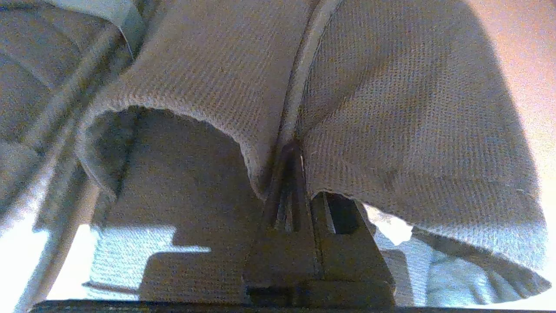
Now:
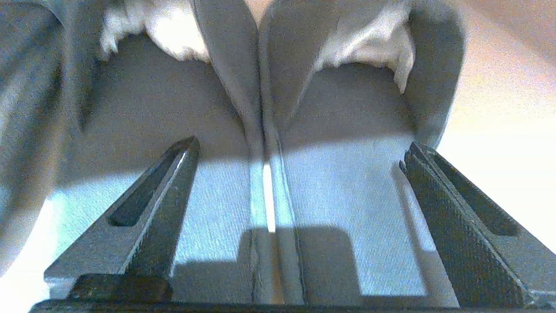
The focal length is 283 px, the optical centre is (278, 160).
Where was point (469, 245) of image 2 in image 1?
on the gripper
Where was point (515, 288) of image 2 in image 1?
on the gripper
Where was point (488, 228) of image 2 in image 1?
on the gripper
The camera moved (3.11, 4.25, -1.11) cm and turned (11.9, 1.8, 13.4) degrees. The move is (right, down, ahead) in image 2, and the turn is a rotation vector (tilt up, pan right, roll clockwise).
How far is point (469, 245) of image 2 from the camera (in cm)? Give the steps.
In image 1: it moves with the camera, so can't triangulate
Depth by eye ≈ 8.2 cm
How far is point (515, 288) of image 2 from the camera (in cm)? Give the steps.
In image 1: it moves with the camera, so can't triangulate
Depth by eye ≈ 6.5 cm
